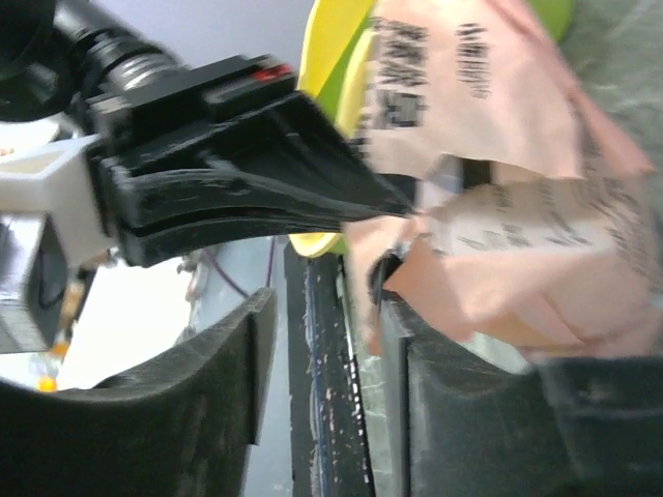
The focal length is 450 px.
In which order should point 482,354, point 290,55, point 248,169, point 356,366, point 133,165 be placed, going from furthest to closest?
point 290,55 → point 356,366 → point 482,354 → point 248,169 → point 133,165

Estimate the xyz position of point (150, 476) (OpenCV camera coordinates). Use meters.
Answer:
(-0.025, 0.032, 0.064)

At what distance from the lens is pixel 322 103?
588 mm

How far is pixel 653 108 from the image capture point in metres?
0.28

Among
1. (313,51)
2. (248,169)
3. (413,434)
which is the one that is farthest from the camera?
(313,51)

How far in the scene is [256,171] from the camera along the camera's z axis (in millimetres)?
194

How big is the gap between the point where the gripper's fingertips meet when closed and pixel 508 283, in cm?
8.4

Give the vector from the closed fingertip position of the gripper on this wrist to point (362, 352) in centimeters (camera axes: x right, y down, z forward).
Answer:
(3.2, 8.5, 29.8)

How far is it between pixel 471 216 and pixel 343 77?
0.43 metres

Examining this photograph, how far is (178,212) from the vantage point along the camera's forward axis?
7.13 inches

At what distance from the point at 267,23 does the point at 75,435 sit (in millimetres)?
865

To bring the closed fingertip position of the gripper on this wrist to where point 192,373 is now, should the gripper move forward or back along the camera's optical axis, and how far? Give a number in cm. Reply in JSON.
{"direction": "back", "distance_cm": 6.5}

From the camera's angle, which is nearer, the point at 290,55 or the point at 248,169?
the point at 248,169

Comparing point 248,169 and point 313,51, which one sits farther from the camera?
point 313,51

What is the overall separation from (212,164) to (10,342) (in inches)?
3.78

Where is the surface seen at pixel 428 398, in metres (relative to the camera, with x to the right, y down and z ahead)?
(0.018, 0.028, 0.083)

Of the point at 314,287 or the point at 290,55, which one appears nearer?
the point at 314,287

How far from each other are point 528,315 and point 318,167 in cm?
11.4

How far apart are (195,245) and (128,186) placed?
0.151 ft

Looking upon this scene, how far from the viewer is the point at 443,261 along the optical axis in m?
0.19

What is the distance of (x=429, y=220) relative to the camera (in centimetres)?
20.0

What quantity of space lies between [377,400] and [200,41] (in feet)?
2.33

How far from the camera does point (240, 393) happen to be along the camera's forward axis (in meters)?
0.12

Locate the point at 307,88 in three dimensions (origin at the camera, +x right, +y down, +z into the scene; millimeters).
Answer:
(-31, -202, 567)

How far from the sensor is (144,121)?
171mm

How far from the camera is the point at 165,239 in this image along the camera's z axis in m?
0.19

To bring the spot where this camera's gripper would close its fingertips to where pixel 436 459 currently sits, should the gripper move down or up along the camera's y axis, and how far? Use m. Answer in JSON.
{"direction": "down", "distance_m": 0.018}
